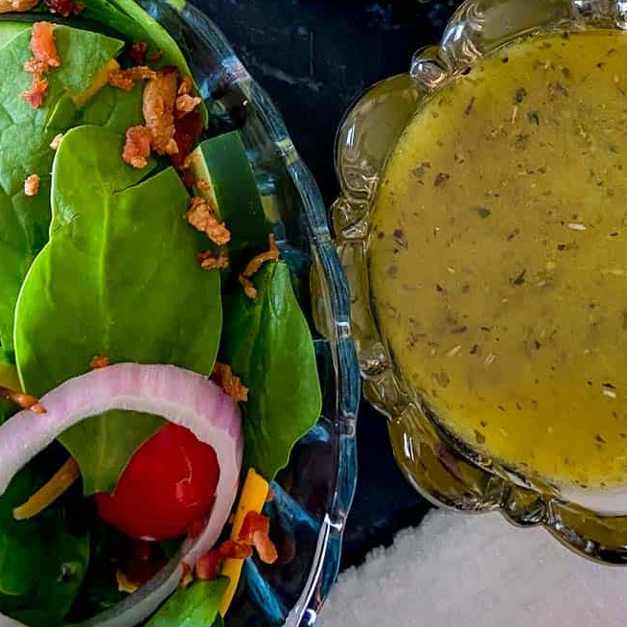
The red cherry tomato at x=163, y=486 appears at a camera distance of 28 cm.
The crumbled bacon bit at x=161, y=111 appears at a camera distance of 28 cm.
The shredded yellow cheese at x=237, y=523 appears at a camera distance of 29 cm.
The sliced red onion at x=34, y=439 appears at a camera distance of 27 cm.
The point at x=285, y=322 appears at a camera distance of 28 cm.
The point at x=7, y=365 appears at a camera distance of 27 cm.
